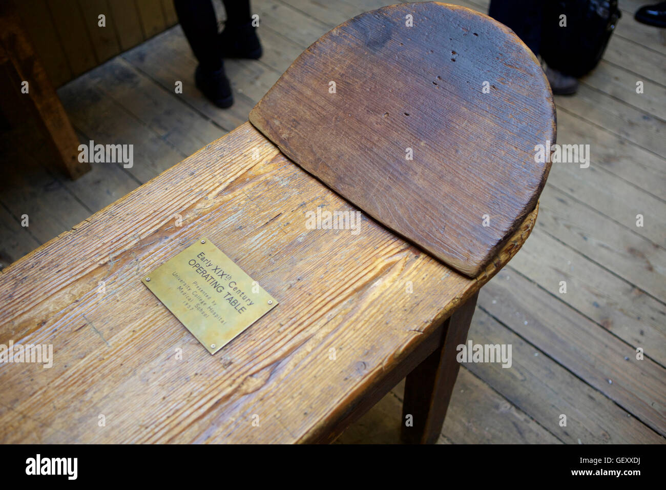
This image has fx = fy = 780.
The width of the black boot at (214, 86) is 0.10 meters.
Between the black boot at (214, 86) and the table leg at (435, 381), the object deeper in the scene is the black boot.
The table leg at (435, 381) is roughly 0.09 meters across.
